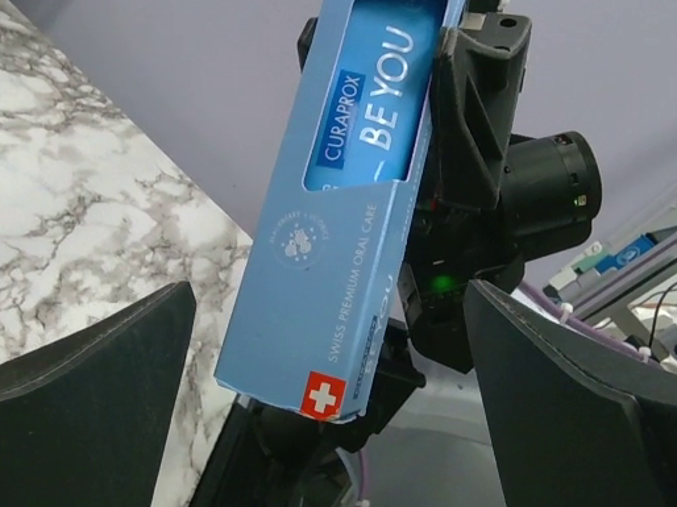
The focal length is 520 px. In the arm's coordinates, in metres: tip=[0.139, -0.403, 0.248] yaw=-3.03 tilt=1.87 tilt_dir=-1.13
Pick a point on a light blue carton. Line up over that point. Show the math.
Light blue carton: pixel (304, 339)
Going straight down, the gripper lands at: (325, 295)
Error right in the picture: about -0.004 m
Error up in the picture: about -0.023 m
Picture right, in the arm's axes = (cos(yaw), sin(yaw)) = (cos(-3.03), sin(-3.03)) = (-0.994, -0.111)
Picture up, in the arm's axes = (-sin(yaw), cos(yaw)) = (0.111, -0.994)
Move = error right * picture right + error up * picture up = -0.004 * (-0.994, -0.111) + (-0.023) * (0.111, -0.994) = (0.001, 0.023) m
Goal = tip + move = (0.139, -0.403) + (0.001, 0.023) = (0.140, -0.380) m
Distance to move = sqrt(0.001^2 + 0.023^2) = 0.023 m
Lined up already (within 0.02 m)? 0.023 >= 0.02, so no
